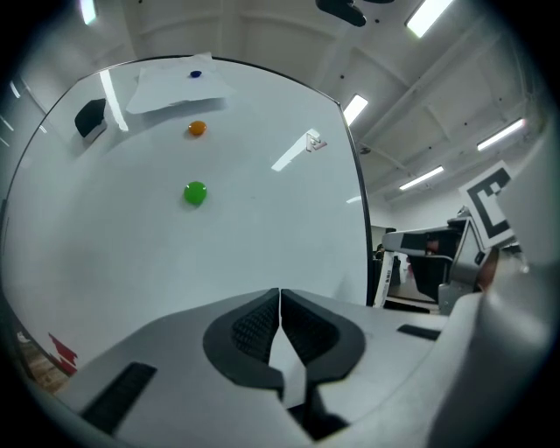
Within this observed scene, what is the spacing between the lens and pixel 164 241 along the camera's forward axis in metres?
0.132

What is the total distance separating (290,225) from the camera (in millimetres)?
204

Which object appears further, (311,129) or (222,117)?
(311,129)

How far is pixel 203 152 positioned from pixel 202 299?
0.683ft

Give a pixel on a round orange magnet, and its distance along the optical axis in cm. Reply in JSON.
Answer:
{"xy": [197, 129], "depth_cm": 16.7}

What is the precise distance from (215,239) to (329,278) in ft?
0.632

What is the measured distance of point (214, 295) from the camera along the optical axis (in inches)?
5.66

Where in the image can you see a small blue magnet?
[194, 74]

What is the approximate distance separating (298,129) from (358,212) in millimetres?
234

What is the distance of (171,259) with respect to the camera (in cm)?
13.2

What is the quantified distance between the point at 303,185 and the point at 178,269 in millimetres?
228

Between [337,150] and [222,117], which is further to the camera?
[337,150]

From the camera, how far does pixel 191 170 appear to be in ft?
0.528

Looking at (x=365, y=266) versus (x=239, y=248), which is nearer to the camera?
(x=239, y=248)

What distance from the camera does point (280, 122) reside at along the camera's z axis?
0.245 meters

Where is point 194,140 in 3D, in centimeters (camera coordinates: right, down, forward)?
(-13.8, -13.4, 17.0)

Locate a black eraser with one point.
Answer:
(90, 116)

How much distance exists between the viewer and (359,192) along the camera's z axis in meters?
0.299

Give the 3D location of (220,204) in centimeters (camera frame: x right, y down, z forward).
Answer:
(-8.1, -2.6, 17.0)

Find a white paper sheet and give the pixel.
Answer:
(171, 87)

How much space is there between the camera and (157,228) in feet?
0.431

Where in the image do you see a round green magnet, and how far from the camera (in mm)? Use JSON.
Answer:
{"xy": [194, 193], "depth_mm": 151}
